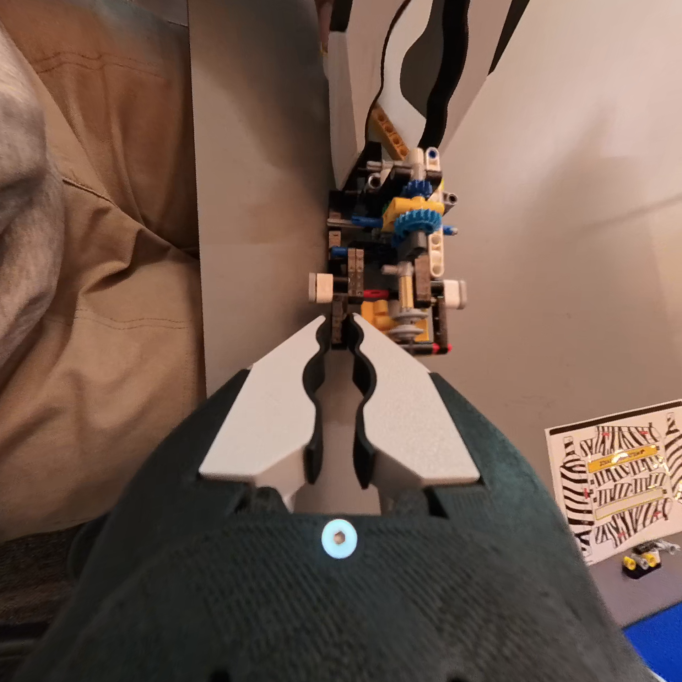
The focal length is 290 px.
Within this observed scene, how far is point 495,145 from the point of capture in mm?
220

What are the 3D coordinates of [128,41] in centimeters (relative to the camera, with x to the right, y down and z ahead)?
(-14.7, -20.8, 19.8)

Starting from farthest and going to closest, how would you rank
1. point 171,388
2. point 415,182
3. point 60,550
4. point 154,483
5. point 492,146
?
1. point 60,550
2. point 492,146
3. point 171,388
4. point 415,182
5. point 154,483

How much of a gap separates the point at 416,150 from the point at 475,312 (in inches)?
4.58

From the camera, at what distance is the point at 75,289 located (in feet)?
0.617

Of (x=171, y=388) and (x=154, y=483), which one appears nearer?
(x=154, y=483)

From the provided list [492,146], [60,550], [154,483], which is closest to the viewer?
[154,483]

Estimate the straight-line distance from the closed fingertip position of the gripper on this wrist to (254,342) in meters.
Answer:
0.058

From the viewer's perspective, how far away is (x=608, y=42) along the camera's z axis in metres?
0.252

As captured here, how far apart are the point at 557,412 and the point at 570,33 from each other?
1.043 feet

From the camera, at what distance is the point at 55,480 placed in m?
0.180

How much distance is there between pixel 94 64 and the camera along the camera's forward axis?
0.190 meters

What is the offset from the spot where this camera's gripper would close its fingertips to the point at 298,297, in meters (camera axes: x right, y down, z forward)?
(-0.027, -0.013, 0.028)

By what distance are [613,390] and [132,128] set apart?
0.417m

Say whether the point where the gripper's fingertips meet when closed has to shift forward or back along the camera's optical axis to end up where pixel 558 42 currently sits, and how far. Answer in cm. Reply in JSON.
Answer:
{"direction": "forward", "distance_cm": 8.7}

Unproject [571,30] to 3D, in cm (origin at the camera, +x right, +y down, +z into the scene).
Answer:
(19.6, -26.4, 24.3)

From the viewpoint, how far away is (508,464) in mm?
66

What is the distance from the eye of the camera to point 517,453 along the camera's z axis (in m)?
0.069

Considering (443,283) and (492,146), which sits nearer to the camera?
(443,283)

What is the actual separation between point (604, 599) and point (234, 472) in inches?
12.57

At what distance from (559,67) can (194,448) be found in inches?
14.76

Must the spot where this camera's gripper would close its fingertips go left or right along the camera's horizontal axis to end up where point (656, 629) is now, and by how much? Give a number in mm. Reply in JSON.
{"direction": "right", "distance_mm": 236}

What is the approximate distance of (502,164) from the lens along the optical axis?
22.1 centimetres

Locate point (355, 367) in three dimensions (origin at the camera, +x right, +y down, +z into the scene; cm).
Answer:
(0.5, 1.0, 10.8)

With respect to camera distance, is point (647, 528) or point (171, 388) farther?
point (647, 528)

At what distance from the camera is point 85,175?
0.179 m

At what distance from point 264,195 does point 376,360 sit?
0.140 meters
